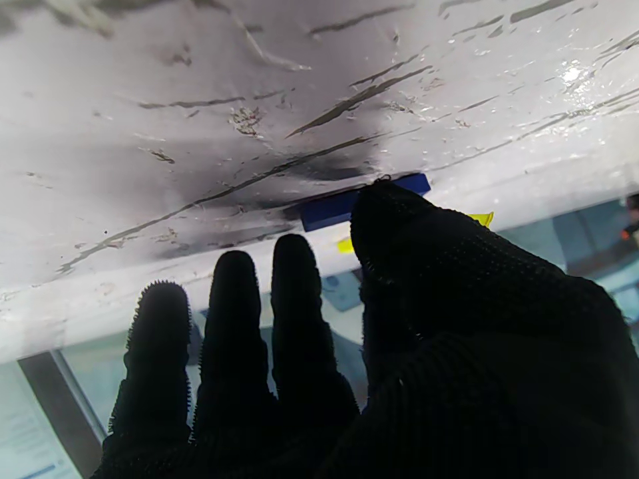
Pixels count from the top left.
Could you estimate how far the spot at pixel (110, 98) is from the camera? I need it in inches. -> I'd say 1.9 inches.
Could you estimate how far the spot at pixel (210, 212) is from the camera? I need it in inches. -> I'd say 3.4 inches.
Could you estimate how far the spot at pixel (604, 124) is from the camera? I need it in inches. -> I'd say 4.7 inches.
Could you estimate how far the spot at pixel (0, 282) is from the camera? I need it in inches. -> I'd say 3.8 inches.
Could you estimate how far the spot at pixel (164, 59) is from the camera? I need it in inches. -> I'd say 1.7 inches.
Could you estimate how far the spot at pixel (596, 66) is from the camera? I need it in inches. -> I'd say 3.1 inches.
